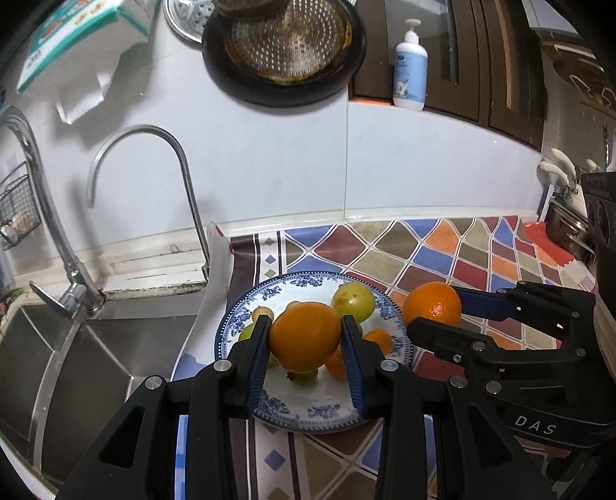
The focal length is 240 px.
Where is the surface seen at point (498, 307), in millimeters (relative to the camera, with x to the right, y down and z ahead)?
(126, 30, 113)

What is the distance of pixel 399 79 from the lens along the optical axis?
0.962 feet

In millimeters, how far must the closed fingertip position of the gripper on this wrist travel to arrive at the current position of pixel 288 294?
183

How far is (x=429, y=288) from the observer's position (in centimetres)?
13.6

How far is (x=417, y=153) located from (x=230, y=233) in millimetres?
356

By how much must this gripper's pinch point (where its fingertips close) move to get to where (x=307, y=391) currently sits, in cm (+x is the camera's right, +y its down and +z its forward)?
(0.3, 8.9, 7.1)

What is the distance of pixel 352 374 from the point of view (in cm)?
8.4

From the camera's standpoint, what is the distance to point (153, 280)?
35.9 cm

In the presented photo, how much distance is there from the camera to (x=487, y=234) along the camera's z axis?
428mm

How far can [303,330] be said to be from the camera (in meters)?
0.100

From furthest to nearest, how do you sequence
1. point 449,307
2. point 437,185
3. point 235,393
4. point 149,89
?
point 437,185 → point 149,89 → point 449,307 → point 235,393

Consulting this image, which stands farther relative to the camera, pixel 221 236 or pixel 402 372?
pixel 221 236

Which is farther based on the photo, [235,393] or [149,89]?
[149,89]

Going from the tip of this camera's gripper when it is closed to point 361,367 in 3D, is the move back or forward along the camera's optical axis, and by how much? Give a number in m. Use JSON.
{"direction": "back", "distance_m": 0.052}

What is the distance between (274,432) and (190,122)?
1.301 feet

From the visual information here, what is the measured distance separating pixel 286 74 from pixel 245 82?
54 millimetres

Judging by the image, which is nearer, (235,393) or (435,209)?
(235,393)

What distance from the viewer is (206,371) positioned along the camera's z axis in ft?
0.237

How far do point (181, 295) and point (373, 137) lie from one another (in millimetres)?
402

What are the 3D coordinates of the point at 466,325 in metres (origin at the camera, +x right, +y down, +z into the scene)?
(0.214, 0.085, 0.253)

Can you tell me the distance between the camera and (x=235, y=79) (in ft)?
0.756

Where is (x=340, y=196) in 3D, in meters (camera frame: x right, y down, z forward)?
(0.061, -0.110, 0.388)

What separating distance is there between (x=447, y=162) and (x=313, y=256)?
32.2 centimetres

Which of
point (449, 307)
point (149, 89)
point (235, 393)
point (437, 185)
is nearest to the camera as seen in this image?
point (235, 393)

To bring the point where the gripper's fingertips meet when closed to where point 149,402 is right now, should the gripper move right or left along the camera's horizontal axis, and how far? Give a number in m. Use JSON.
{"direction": "left", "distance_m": 0.049}

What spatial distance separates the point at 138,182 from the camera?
305 millimetres

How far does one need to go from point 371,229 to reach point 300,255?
131 mm
